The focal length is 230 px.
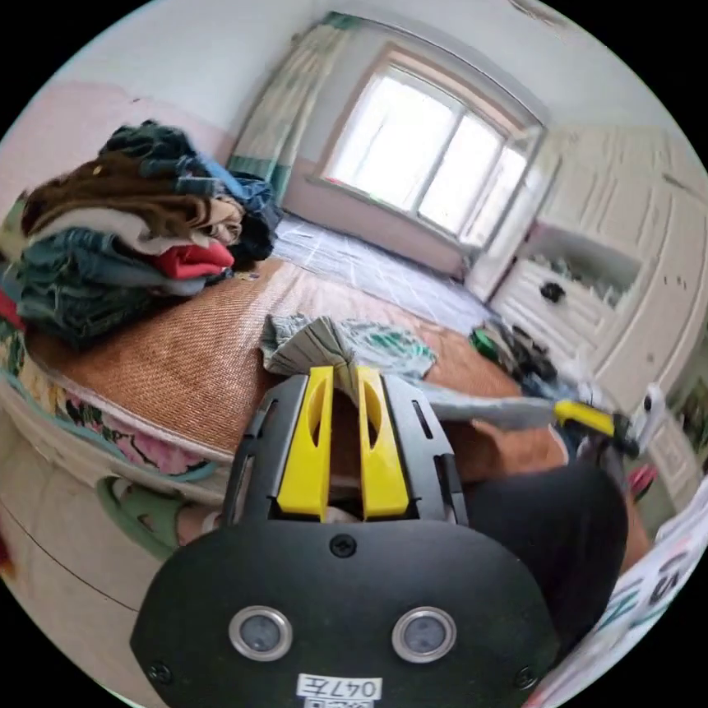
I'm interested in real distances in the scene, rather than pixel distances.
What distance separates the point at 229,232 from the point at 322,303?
0.871m

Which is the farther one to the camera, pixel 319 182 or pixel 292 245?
pixel 319 182

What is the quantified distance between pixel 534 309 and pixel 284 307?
482.0 cm

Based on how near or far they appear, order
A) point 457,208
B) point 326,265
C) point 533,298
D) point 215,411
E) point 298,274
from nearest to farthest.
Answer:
point 215,411 → point 298,274 → point 326,265 → point 533,298 → point 457,208

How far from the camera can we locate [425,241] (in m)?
6.112

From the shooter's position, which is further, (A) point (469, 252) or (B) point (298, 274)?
(A) point (469, 252)

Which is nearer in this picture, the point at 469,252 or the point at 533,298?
the point at 533,298

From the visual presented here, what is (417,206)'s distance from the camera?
18.626 feet

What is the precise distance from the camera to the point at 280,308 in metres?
1.426

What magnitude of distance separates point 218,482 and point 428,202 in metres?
7.363

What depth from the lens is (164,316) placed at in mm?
854

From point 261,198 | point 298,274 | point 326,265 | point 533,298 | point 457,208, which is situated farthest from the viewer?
point 457,208

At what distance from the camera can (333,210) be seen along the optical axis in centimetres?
558.4

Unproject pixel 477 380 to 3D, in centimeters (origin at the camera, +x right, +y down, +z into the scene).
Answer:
(108.2, 21.6, 186.0)

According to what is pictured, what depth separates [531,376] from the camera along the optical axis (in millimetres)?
2127

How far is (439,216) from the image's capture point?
5892 mm

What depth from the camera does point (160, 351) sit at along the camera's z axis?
71.4 cm

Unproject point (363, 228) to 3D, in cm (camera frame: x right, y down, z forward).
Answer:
(28.3, -347.0, 590.4)

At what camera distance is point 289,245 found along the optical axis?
3.057 m

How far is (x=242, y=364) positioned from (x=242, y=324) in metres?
0.304

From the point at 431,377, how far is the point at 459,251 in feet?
20.693

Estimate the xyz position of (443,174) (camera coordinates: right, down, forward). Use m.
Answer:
(2.481, -4.995, 5.080)

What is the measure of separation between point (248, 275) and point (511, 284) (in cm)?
545.7
